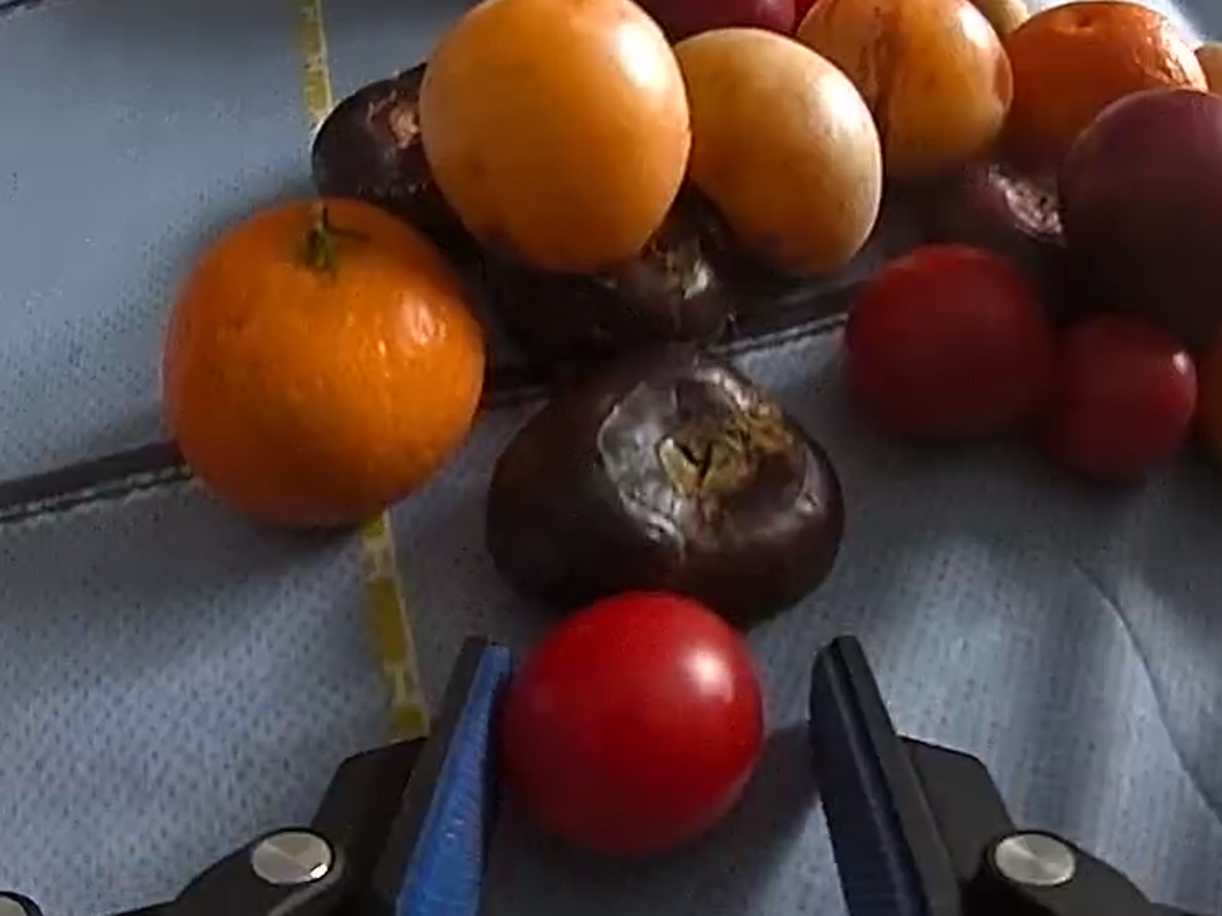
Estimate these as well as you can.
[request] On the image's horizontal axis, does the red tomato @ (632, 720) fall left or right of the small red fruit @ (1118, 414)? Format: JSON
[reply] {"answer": "left"}
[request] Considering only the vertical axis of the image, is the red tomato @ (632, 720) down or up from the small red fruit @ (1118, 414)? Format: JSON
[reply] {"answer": "down"}
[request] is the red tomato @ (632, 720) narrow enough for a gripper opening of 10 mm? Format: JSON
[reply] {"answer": false}
